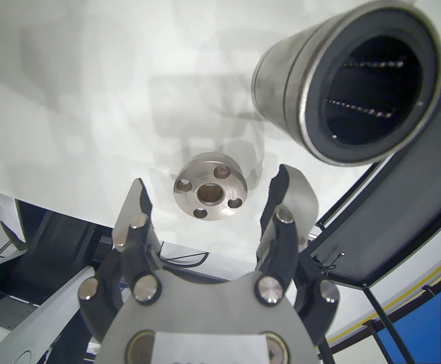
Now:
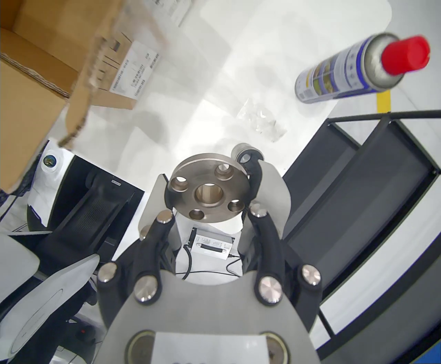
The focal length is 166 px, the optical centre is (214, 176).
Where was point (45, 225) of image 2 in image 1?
[23, 240]
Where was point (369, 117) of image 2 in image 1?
out of view
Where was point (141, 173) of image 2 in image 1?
[41, 185]
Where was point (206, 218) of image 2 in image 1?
moved
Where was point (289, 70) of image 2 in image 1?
out of view
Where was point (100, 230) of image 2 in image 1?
[84, 240]
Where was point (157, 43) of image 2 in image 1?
out of view
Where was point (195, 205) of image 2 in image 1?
moved
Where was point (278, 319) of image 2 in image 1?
on the gripper
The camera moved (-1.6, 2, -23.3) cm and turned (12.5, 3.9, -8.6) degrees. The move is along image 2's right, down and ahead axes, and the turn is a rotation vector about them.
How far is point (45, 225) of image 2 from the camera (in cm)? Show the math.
Match in image 1: (23, 240)
Lens distortion: too large to triangulate
Estimated depth ≈ 65.9 cm
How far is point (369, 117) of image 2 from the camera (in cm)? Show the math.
Match in image 1: out of view, so can't triangulate
Estimated depth ≈ 57.0 cm
